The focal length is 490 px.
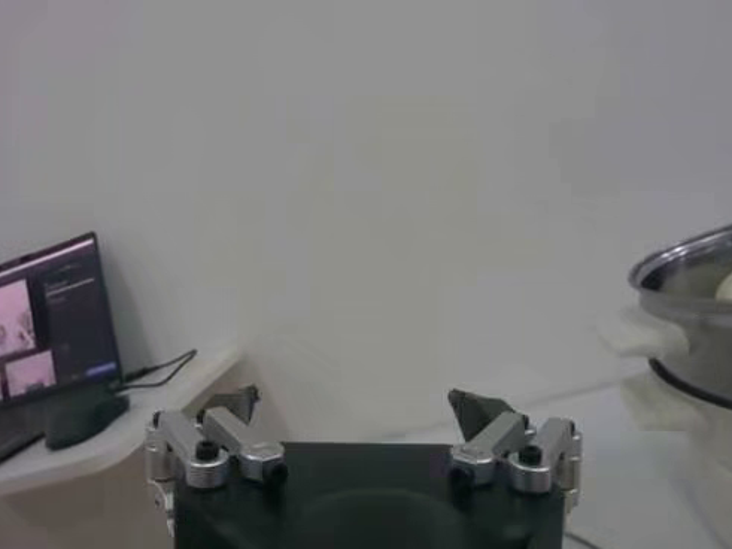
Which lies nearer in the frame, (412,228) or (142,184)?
(412,228)

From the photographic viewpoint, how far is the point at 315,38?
0.72 meters

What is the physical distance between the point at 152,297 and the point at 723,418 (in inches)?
30.27

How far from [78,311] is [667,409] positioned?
820 mm

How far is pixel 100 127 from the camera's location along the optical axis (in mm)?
792

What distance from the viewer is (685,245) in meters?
0.47

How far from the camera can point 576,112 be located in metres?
0.69

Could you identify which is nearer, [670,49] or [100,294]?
[670,49]

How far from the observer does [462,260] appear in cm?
73.0

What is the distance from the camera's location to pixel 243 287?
2.581 feet

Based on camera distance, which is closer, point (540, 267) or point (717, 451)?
point (717, 451)

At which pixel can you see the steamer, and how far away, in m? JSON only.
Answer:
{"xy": [729, 322], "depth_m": 0.308}

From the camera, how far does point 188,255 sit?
0.80 metres

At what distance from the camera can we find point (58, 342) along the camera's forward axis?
0.79m

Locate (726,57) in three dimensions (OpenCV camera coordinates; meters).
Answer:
(0.460, -0.277, 0.651)

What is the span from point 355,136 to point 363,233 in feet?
0.47

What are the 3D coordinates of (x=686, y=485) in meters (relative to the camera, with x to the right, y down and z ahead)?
(0.305, 0.201, 0.481)

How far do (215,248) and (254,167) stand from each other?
0.476 feet
